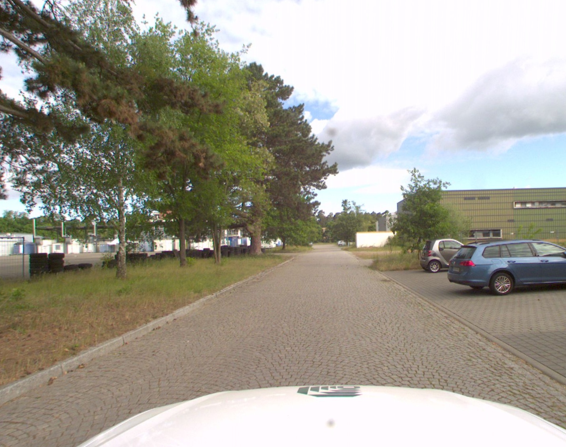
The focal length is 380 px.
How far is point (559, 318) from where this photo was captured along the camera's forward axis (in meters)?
6.69

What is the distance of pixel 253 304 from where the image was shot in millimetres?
9878

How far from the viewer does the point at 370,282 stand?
14.1 meters

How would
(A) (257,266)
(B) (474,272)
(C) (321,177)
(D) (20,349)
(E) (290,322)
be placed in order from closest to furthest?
1. (D) (20,349)
2. (E) (290,322)
3. (B) (474,272)
4. (A) (257,266)
5. (C) (321,177)

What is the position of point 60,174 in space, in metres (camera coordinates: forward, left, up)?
(14.39, 7.60, 1.67)

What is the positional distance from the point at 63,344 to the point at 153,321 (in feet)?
7.28

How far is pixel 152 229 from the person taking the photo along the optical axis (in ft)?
69.0

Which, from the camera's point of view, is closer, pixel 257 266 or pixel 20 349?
pixel 20 349

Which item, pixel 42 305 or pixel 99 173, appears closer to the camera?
pixel 42 305

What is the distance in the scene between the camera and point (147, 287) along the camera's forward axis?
10.4 metres

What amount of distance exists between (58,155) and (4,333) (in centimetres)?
899

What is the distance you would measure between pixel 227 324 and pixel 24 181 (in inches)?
337

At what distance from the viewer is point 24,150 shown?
1029cm

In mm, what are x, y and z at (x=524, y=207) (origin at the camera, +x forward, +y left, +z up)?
(68077, -45776, 3065)

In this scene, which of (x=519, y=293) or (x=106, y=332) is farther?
(x=519, y=293)

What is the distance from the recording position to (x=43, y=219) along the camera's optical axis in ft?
49.2

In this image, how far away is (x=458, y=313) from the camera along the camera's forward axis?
313 inches

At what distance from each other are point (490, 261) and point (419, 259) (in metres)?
9.99

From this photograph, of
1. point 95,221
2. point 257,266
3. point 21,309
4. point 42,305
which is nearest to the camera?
point 21,309

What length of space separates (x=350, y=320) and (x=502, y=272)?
215 inches

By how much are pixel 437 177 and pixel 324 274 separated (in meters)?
8.63

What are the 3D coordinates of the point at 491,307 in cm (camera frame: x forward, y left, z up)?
(831, -484, -190)

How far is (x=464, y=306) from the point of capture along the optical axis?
343 inches
